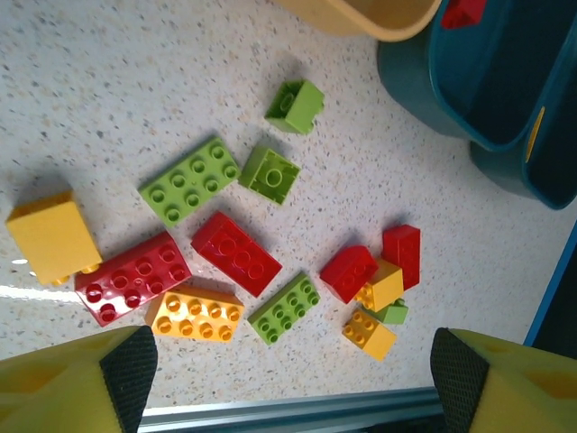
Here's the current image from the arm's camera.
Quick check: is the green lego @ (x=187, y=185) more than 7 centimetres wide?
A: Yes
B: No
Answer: B
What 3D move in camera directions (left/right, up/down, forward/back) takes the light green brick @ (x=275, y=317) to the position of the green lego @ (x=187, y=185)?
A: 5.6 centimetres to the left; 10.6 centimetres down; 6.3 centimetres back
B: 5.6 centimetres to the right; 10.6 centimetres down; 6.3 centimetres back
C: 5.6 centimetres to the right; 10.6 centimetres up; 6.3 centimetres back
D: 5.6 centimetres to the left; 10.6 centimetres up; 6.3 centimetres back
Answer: D
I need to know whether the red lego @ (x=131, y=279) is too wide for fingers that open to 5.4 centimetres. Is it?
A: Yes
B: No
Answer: B
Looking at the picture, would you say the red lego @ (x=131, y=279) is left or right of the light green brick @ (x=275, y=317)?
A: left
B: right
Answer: A
